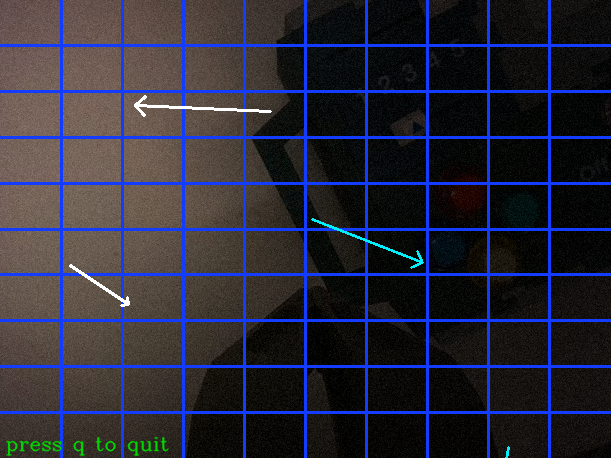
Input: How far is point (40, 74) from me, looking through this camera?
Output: About 28.6 cm from the camera.
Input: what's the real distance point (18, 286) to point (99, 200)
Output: approx 9.6 cm
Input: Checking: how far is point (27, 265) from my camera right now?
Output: About 30.9 cm.
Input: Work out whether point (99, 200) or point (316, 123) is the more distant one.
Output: Farther: point (99, 200)
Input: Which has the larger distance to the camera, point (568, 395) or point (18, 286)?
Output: Point (568, 395).
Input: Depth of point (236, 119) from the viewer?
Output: 30.4 cm from the camera.
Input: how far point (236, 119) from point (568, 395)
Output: It comes to 36.1 cm.
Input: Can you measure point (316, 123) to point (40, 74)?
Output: My estimate is 21.0 cm.
